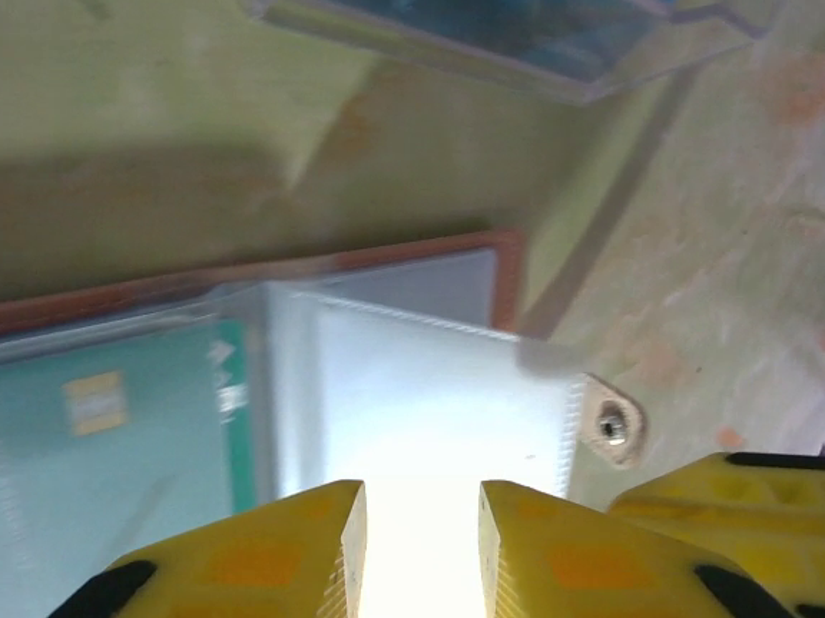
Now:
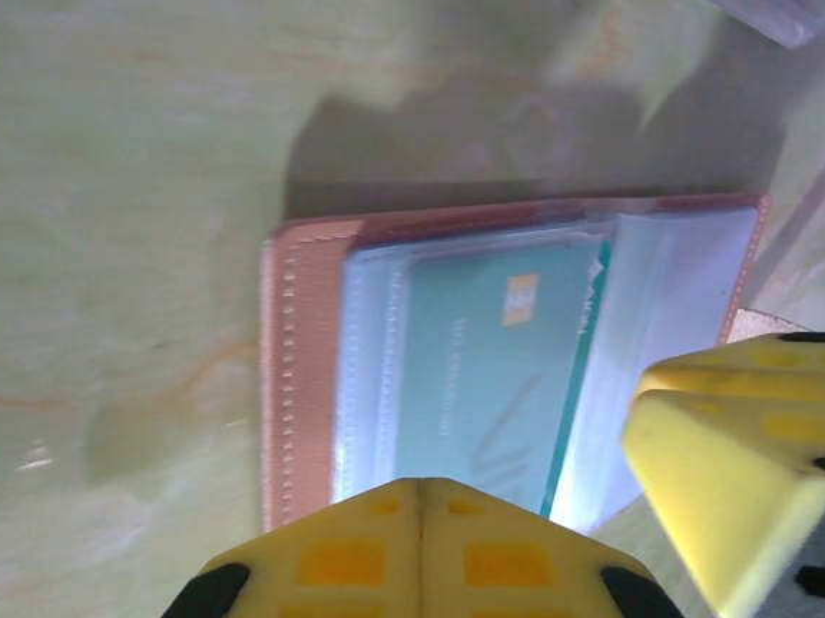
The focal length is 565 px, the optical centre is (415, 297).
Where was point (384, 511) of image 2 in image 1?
on the gripper
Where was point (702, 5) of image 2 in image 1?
[463, 80]
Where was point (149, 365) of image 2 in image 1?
out of view
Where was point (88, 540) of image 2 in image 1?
out of view
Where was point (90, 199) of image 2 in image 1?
out of view
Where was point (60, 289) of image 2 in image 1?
out of view
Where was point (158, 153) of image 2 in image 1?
out of view
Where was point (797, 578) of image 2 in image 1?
out of view
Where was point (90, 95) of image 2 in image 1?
out of view
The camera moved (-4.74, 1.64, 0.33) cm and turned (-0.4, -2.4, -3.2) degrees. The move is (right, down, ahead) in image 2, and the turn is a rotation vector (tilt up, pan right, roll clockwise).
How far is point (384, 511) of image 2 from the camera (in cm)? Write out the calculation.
Same point in image 1: it moves with the camera, so can't triangulate
Depth by eye ≈ 7.8 cm
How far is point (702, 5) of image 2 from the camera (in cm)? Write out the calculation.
Same point in image 1: (463, 80)
Lens distortion: small
Without the rotation = (463, 80) rotated by (0.4, 2.4, 3.2) degrees = (499, 78)
Parallax in x = 499 − 702 = -203 px
Pixels from centre = 499 − 415 = 84 px
Depth = (focal length × move right − pixels from centre × move ahead) / parallax = (565 × (-4.74) − 84 × 0.33) / (-203) = (-2678.1 − 27.72) / (-203) = -2705.82 / (-203) = 13.3 cm
